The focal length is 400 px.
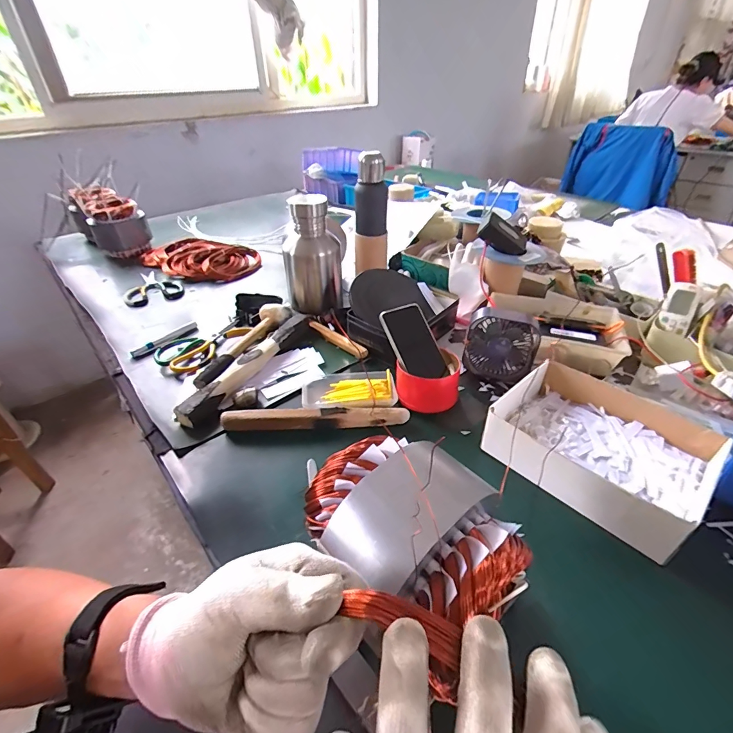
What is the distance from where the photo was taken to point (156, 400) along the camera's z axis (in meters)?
0.665

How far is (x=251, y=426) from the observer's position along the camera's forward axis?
23.63 inches

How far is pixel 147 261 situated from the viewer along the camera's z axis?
3.813 feet

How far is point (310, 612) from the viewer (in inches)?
7.34

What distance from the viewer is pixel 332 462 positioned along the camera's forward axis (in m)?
0.333

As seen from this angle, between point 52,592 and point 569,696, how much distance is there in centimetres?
34.7

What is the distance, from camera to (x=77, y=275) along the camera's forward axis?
1093mm

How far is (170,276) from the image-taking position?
1.061m

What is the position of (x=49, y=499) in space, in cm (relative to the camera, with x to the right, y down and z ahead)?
(-114.8, 47.9, 143.1)

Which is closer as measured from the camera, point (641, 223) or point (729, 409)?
point (729, 409)

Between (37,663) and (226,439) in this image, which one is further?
(226,439)

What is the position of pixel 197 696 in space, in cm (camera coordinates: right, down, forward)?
(-8.6, 16.8, 20.2)

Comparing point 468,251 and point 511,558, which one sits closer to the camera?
point 511,558

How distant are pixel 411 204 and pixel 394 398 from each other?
0.780 meters

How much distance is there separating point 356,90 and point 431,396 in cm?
246.6

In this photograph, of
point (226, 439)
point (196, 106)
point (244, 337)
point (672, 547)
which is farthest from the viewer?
point (196, 106)

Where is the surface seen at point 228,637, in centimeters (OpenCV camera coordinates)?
(-6.8, 13.3, 19.4)

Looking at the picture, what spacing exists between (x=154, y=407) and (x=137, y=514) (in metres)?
0.948

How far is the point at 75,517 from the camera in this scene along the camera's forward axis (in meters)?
1.369

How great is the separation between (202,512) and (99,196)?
119.2cm

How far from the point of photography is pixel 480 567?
0.863 feet

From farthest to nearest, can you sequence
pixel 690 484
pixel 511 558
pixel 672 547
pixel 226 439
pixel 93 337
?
1. pixel 93 337
2. pixel 226 439
3. pixel 690 484
4. pixel 672 547
5. pixel 511 558

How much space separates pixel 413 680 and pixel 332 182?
5.470ft
